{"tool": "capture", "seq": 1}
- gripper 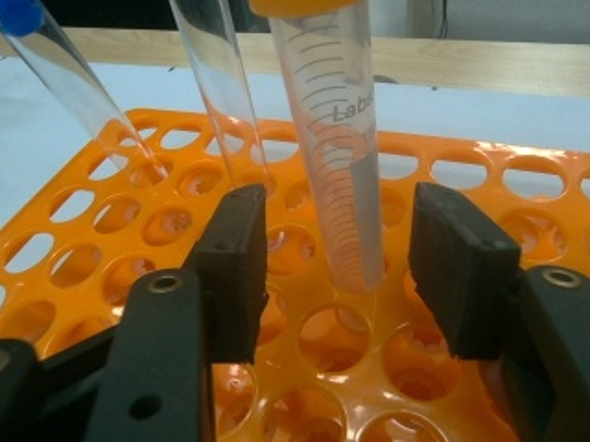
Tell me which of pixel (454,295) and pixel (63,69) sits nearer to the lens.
pixel (454,295)
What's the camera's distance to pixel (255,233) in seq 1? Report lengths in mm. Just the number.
82
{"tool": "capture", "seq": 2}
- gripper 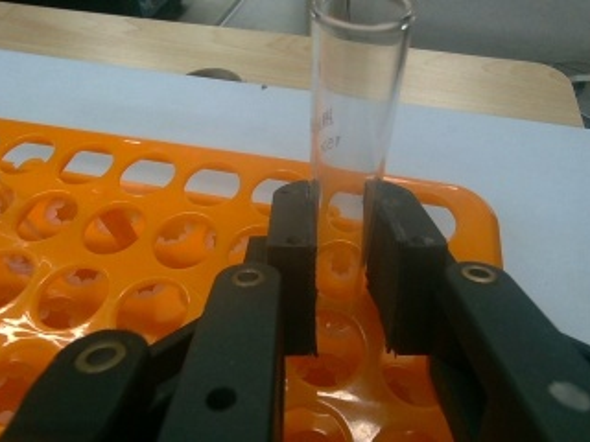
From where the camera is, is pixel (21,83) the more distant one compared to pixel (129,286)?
yes
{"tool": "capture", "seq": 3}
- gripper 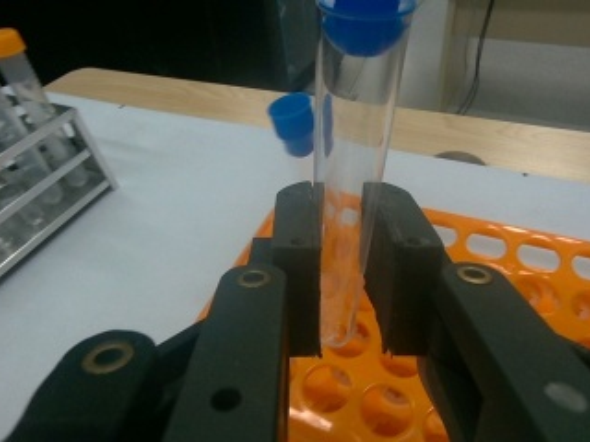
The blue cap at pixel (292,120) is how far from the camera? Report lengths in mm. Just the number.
141
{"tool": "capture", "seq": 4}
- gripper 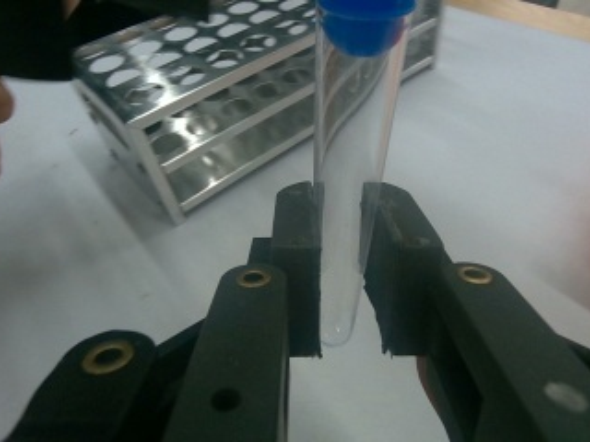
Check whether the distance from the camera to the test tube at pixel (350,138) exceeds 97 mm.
no
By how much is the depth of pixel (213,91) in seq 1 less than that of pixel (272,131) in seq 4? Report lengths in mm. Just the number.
135
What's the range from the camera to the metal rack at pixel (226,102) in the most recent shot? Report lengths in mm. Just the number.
230
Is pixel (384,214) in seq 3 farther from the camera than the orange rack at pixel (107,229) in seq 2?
no
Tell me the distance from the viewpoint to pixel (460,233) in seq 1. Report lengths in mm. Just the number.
74
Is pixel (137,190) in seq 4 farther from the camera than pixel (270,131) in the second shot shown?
yes
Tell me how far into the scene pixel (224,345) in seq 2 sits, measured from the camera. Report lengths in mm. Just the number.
57
